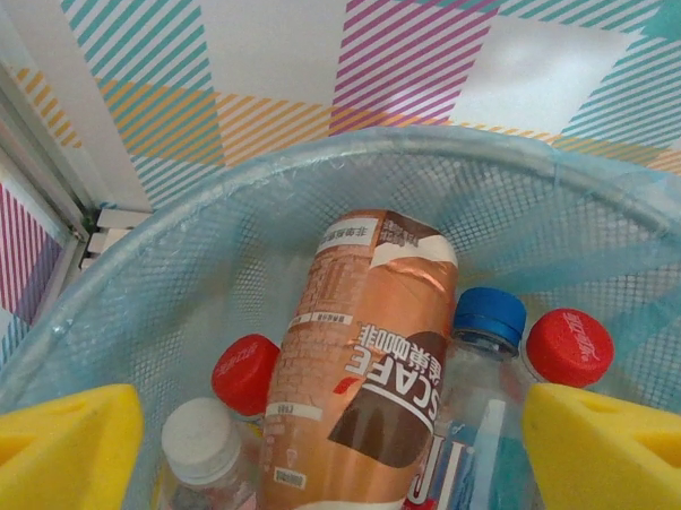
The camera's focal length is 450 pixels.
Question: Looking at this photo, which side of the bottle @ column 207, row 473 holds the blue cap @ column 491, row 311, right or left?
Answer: right

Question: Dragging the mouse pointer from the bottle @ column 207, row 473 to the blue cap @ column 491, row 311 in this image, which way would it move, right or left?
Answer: right

